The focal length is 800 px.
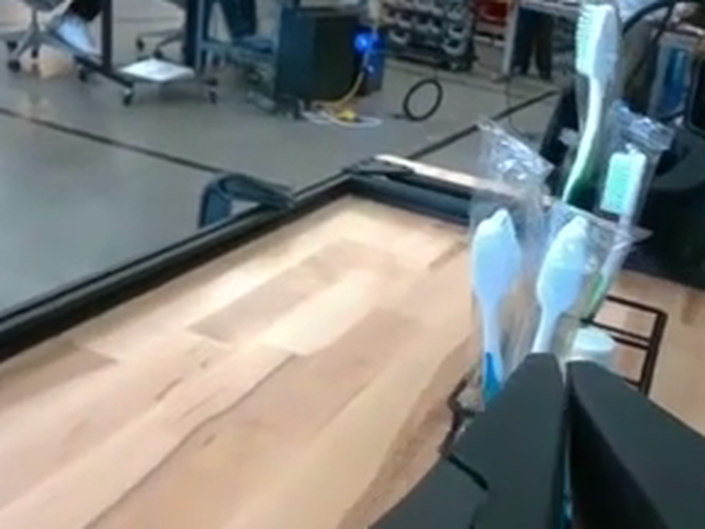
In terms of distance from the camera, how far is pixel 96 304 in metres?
0.531

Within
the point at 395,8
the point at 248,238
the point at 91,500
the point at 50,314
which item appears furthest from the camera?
the point at 395,8

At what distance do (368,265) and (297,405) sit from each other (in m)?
0.205

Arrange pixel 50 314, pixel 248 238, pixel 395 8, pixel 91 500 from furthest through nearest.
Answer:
1. pixel 395 8
2. pixel 248 238
3. pixel 50 314
4. pixel 91 500

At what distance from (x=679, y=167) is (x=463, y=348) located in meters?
0.214

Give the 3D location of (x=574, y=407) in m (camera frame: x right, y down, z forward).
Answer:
(0.026, 0.017, 0.089)

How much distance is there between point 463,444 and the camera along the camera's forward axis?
3.07 inches

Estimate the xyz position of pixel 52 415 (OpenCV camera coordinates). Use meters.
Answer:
(-0.149, 0.076, 0.435)

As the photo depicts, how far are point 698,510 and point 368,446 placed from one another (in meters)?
0.377

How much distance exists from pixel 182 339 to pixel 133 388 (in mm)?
61

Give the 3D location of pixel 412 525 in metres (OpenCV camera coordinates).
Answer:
(0.005, 0.020, 0.063)

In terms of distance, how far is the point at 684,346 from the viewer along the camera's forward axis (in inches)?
22.38

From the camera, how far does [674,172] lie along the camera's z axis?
0.366 meters

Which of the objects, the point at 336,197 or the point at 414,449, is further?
the point at 336,197

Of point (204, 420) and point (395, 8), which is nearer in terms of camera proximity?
point (204, 420)

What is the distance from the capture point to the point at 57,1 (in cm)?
376.7

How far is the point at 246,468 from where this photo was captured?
40.6cm

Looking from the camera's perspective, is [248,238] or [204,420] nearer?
[204,420]

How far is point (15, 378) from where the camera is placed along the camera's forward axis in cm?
46.2

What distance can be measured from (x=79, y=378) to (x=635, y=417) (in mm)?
427

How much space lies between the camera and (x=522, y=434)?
7.9 centimetres

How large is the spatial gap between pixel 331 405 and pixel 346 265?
19.5cm

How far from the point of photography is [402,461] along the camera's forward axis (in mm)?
420
